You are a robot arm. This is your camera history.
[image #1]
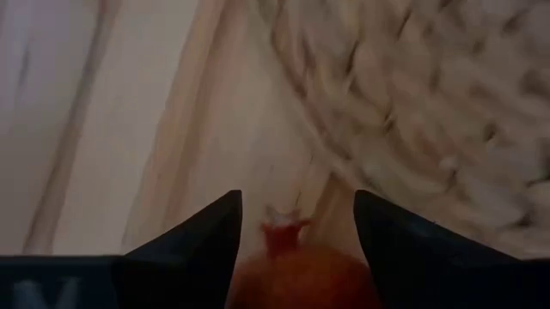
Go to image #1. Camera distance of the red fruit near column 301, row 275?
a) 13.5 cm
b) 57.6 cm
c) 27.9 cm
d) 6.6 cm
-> a
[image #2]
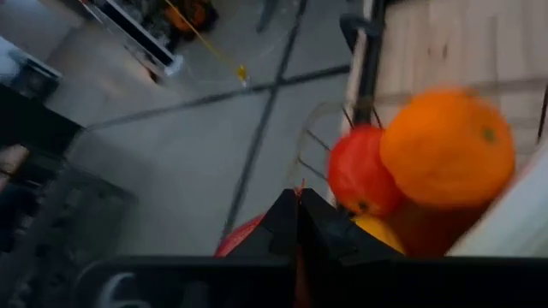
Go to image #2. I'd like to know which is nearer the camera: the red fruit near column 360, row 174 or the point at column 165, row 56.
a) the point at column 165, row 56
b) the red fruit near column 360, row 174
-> b
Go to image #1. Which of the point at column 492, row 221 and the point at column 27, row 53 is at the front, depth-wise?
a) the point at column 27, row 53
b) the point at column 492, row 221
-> b
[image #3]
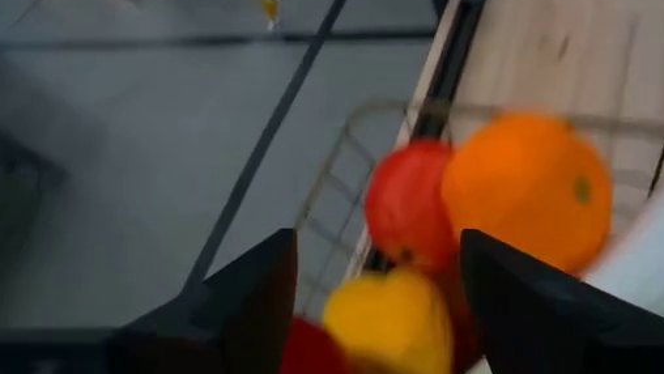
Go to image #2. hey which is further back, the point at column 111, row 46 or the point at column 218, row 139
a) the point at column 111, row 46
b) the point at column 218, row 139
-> a
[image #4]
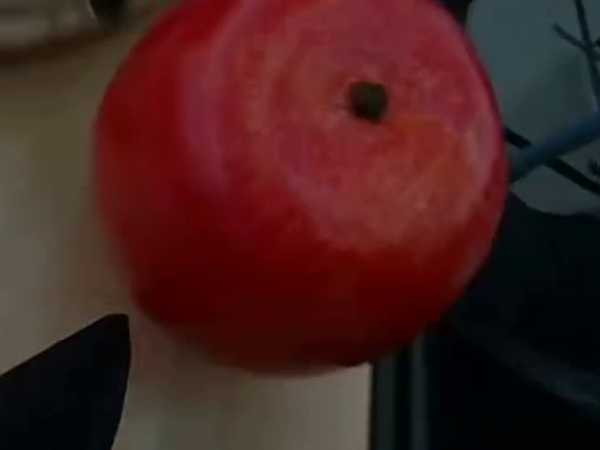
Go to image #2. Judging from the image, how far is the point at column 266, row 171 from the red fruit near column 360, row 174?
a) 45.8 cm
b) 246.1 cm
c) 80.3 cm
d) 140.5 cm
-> d
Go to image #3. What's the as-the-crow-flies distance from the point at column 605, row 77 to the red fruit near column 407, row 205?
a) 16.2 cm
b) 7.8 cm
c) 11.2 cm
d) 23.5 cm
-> d
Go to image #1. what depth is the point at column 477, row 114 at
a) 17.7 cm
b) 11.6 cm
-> b
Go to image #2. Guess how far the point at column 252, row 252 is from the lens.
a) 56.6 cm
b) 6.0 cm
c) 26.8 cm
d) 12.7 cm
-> b
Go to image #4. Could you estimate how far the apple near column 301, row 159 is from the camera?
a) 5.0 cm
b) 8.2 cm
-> b
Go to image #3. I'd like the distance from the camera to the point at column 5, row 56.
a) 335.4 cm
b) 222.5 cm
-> a
